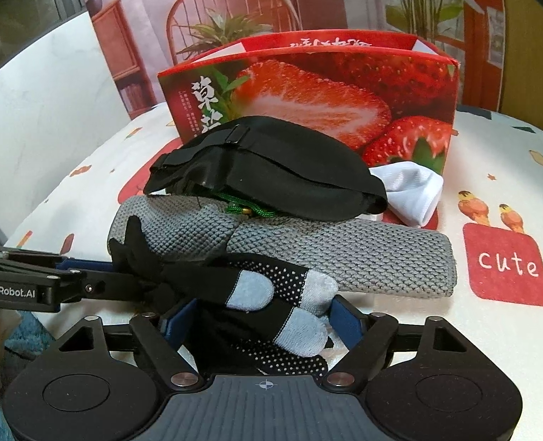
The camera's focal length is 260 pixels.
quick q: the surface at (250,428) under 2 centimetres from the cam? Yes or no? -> No
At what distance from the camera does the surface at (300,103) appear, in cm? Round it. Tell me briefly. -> Measured from the camera, the surface at (300,103) is 23 centimetres away.
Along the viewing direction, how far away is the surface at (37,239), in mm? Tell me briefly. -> The surface at (37,239) appears at a camera distance of 304 millimetres.
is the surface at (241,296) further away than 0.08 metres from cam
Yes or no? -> Yes
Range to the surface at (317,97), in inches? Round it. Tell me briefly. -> Relative to the camera, the surface at (317,97) sits at a depth of 9 inches.
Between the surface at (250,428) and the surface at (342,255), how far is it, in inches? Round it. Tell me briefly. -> A string stretched from the surface at (342,255) to the surface at (250,428) would measure 5 inches.
